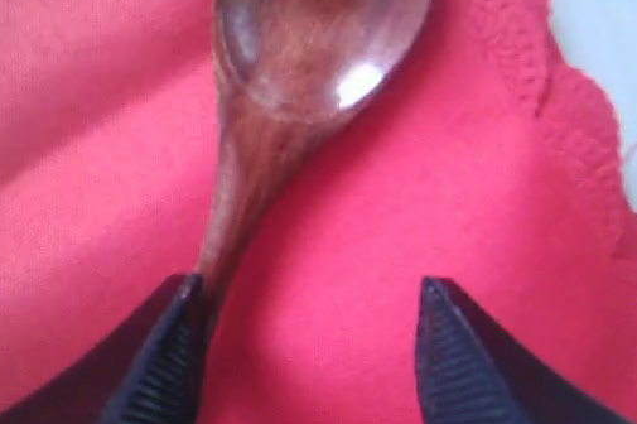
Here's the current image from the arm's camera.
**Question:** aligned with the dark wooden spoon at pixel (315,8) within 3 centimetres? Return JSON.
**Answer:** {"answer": false}

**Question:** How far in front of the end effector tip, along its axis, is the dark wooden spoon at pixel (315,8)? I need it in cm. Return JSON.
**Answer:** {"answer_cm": 2.8}

